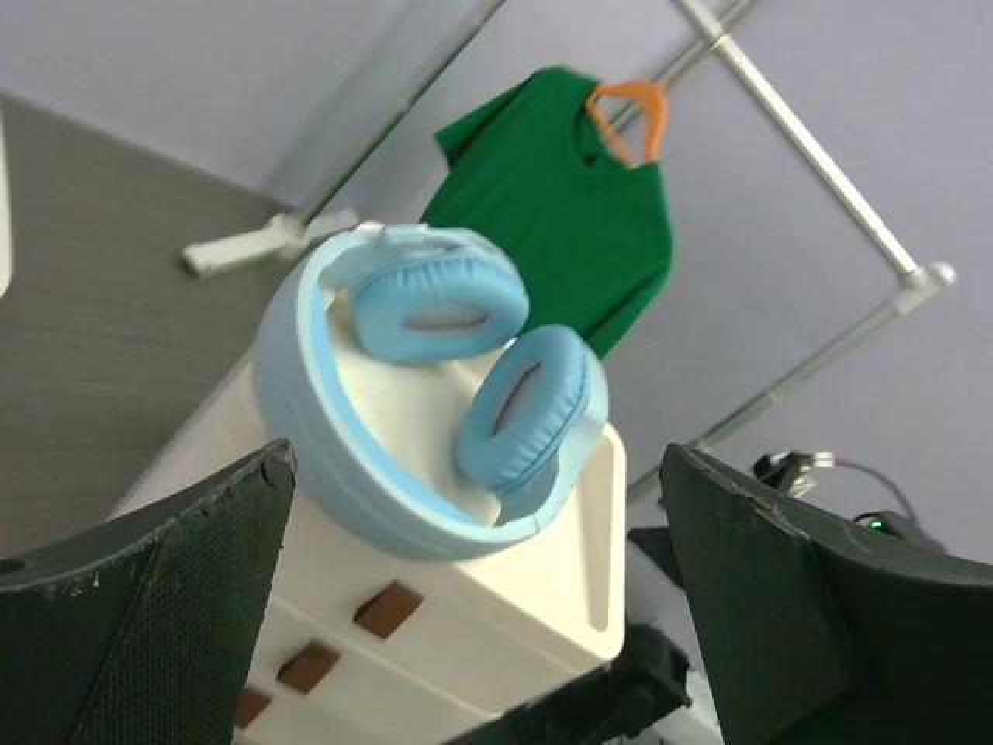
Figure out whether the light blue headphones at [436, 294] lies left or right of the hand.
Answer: Left.
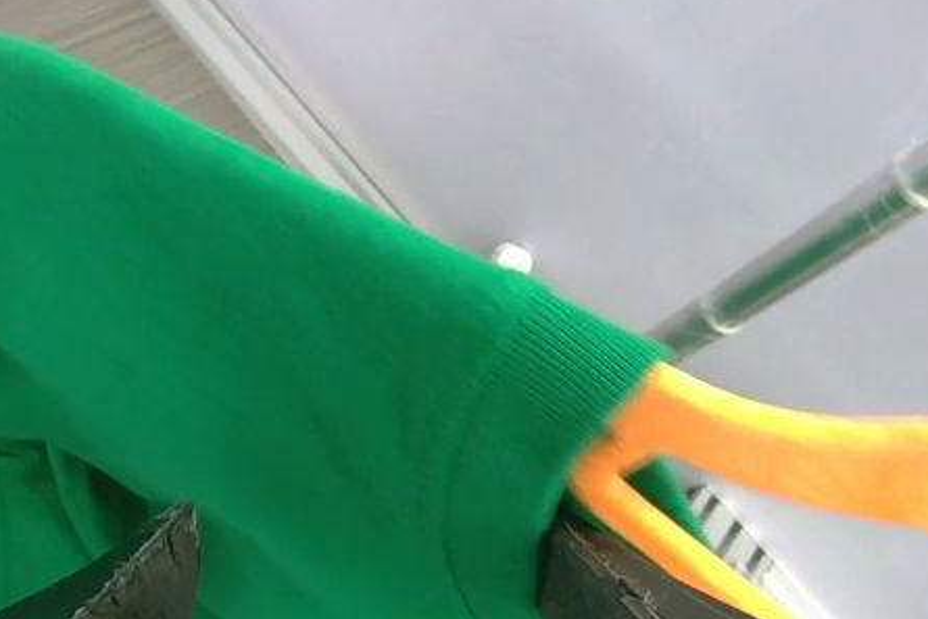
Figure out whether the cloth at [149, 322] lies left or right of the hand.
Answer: Left.
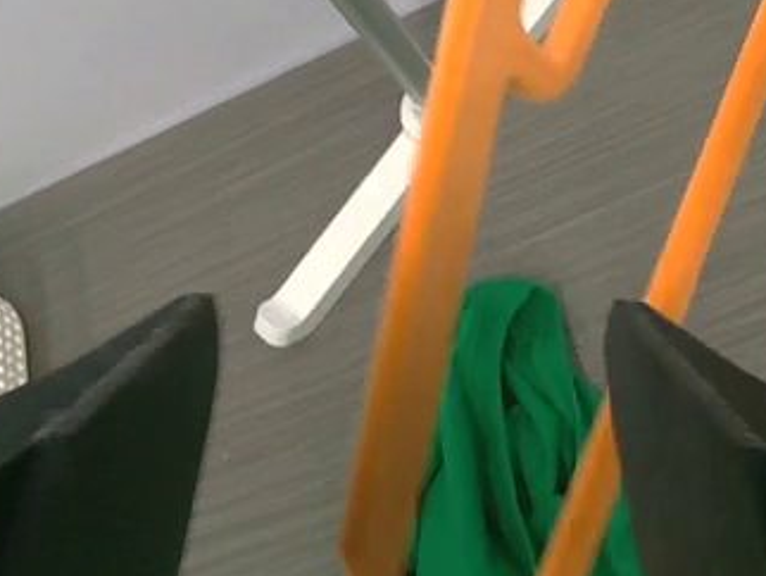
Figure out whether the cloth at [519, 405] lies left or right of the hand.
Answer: Right.
